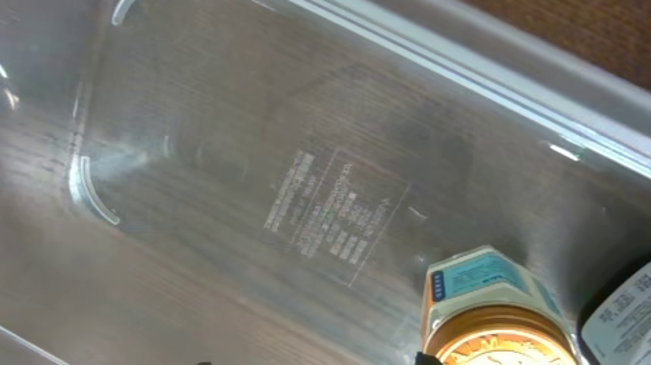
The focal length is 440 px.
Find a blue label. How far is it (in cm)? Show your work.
Position in the image: (487, 270)
Endpoints: (444, 277), (518, 272)
Apparent span = √((518 − 444)² + (277 − 272)²) = 74 px
Physical span ≈ 2.2 cm
Distance from the camera = focal length × physical span ÷ apparent span = 440 × 2.2 ÷ 74 = 13.1 cm
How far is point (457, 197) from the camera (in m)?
0.16
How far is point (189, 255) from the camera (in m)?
0.19
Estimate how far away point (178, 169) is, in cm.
17.7
